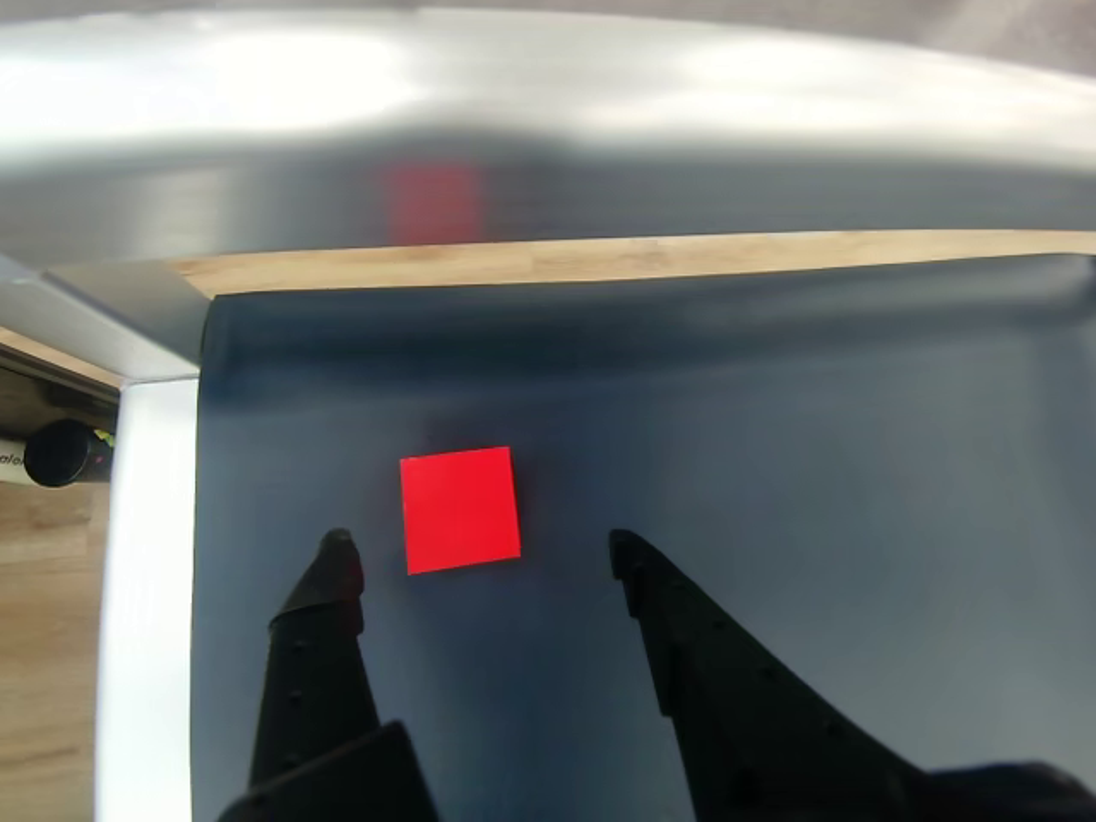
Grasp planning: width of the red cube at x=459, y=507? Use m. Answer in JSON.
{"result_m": 0.030}
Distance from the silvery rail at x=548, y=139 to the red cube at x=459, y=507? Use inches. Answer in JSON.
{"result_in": 3.4}
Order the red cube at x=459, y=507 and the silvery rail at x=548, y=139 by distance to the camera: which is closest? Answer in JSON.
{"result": "silvery rail"}
